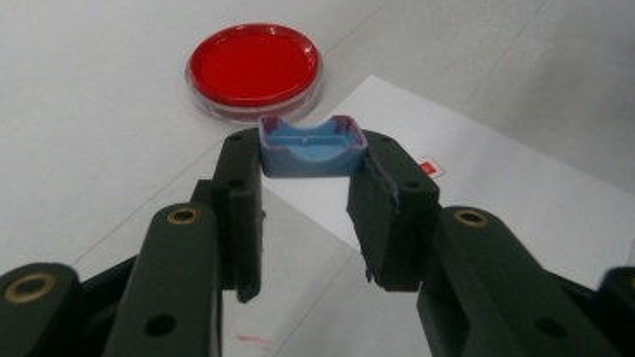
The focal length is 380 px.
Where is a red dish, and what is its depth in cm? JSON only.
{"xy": [254, 66], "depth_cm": 21.8}
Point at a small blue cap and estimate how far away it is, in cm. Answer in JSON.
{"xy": [313, 147], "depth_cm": 8.2}
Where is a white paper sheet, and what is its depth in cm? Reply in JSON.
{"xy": [520, 204], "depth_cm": 17.3}
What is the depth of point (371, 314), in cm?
14.5
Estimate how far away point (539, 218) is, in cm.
16.8
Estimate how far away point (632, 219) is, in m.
0.166
